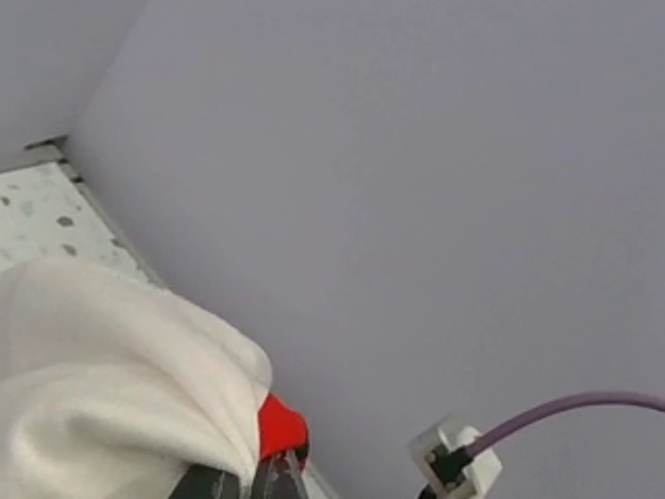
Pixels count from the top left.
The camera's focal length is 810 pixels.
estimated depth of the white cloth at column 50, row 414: 12 centimetres
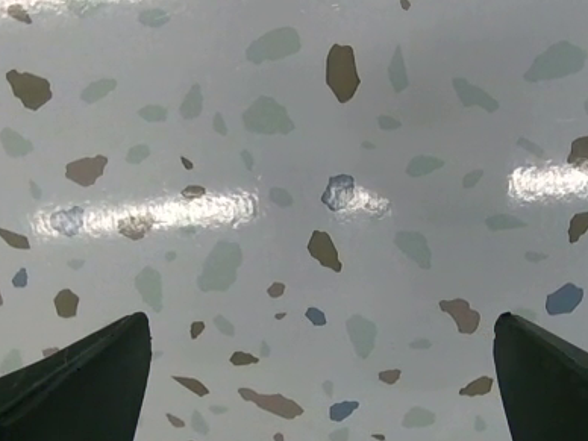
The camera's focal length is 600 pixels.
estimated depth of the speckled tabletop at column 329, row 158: 23 centimetres
